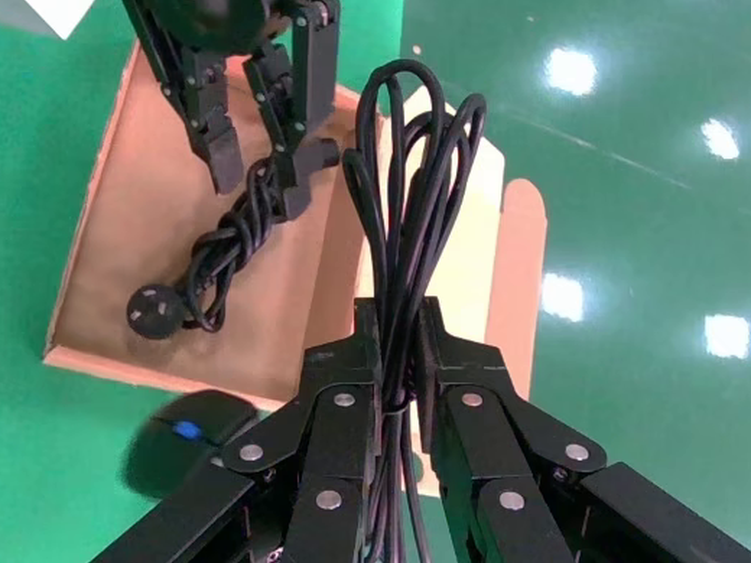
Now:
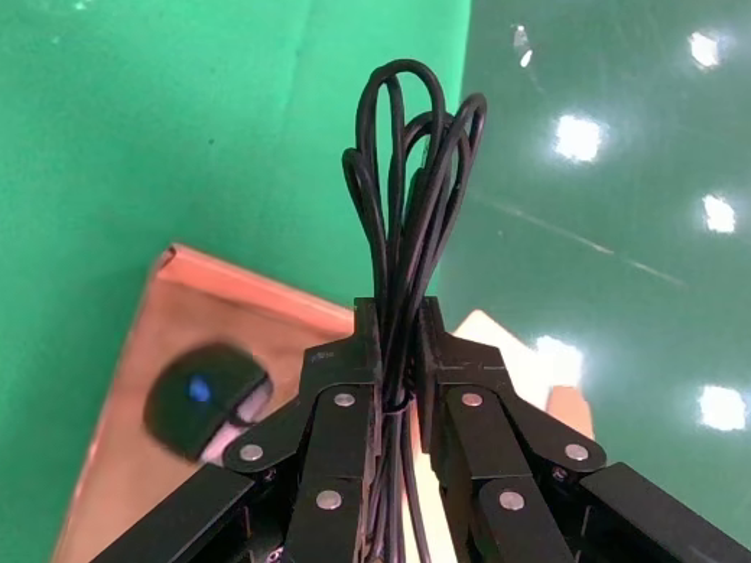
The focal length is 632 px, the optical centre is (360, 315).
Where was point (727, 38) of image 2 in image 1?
out of view
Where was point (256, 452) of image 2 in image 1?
on the gripper
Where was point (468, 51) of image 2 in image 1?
out of view
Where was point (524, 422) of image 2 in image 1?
on the gripper
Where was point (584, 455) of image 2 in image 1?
on the gripper
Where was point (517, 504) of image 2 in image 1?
on the gripper
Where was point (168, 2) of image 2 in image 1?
out of view
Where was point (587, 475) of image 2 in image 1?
on the gripper
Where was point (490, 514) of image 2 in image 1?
on the gripper
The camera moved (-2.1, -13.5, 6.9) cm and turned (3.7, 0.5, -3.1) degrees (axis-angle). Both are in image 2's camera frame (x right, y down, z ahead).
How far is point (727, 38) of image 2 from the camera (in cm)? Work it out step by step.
Same point in image 1: out of view, so can't triangulate
Estimated depth ≈ 82.3 cm
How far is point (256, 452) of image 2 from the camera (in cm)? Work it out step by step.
Same point in image 1: it moves with the camera, so can't triangulate
Estimated depth ≈ 10.2 cm
